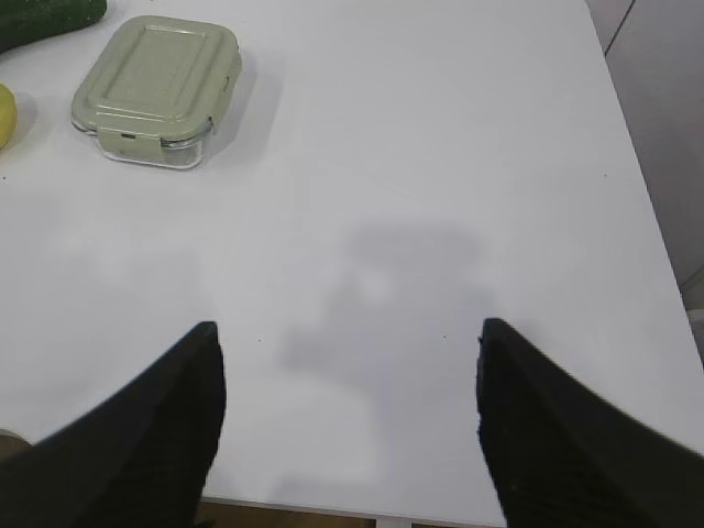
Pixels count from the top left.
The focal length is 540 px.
For the fingers to point straight at the lunch box at 157,89, how much horizontal and vertical travel is needed?
(A) 14 cm to the left; 1 cm up (B) 14 cm to the right; 1 cm up

A

fingertips to the lunch box at 157,89, forward component along the gripper's pointing direction only?
(A) 32 cm (B) 15 cm

A

